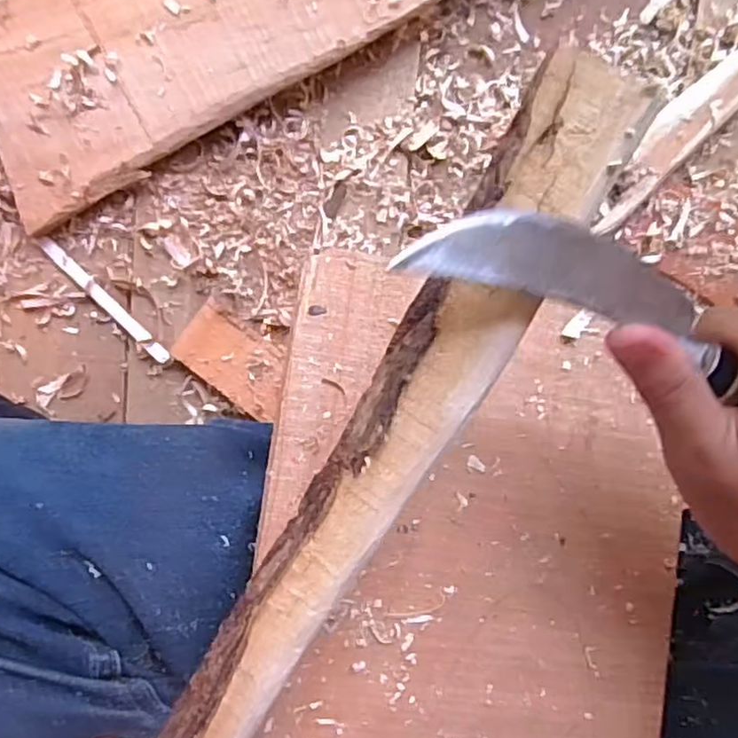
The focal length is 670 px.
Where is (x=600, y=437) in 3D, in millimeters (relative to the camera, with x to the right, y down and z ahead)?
(109, 36, 320)

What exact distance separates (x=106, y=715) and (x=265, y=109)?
0.368m

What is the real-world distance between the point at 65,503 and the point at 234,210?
10.07 inches

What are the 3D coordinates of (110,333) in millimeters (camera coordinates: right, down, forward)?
(-176, -20, 455)

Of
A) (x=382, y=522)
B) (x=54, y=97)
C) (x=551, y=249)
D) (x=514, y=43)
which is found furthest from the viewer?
(x=514, y=43)

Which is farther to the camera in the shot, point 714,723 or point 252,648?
point 714,723

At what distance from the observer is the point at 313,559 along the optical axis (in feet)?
0.740

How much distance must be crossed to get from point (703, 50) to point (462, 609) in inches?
16.27

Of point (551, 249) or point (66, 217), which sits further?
point (66, 217)

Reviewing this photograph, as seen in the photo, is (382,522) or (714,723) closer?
(382,522)

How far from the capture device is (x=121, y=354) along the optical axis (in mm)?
457

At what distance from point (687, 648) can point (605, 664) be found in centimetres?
4.8

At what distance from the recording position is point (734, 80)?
0.476 metres

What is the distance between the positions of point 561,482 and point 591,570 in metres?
0.044

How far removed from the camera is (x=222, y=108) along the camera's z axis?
434mm

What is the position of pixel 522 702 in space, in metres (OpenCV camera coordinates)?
(0.070, 0.154, 0.292)

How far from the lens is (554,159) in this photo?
0.685 ft

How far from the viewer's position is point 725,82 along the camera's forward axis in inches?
18.69

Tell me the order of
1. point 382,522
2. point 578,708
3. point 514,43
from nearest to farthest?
point 382,522 → point 578,708 → point 514,43

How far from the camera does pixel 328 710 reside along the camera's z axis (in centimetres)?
27.4

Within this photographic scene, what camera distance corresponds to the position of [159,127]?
1.412 feet

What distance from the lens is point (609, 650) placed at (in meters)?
0.305

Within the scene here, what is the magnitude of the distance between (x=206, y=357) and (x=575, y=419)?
244mm
